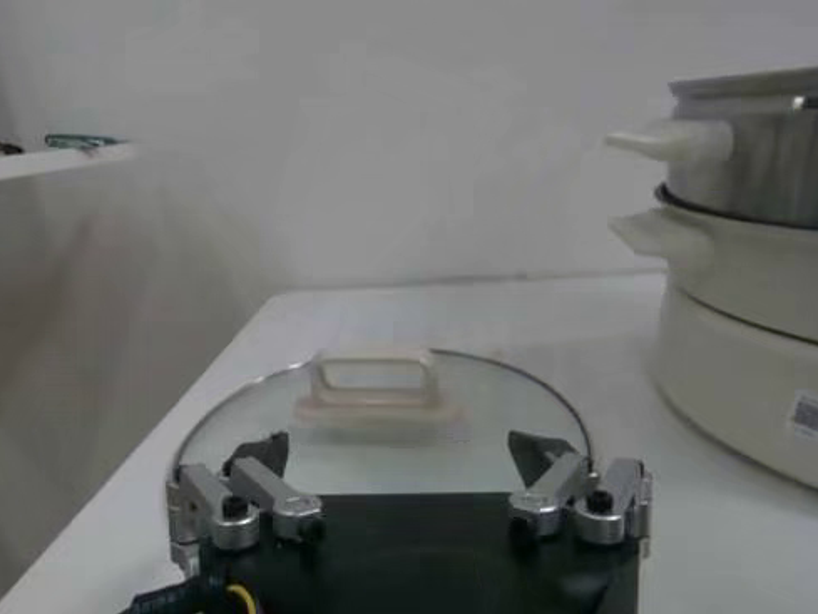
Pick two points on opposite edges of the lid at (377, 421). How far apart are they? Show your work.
Physical span ≈ 28.7 cm
Edges: (197, 425), (579, 418)
Span in the image = √((579 - 197)² + (425 - 418)²) = 382 px
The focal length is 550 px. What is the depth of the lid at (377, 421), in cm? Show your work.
Distance = focal length · physical span / span in the image = 550 · 28.7 / 382 = 41.3 cm
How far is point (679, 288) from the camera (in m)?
0.359
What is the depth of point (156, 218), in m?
0.736
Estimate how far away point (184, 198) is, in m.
0.721
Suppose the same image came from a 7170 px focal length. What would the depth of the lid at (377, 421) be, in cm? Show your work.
Distance = focal length · physical span / span in the image = 7170 · 28.7 / 382 = 538.7 cm
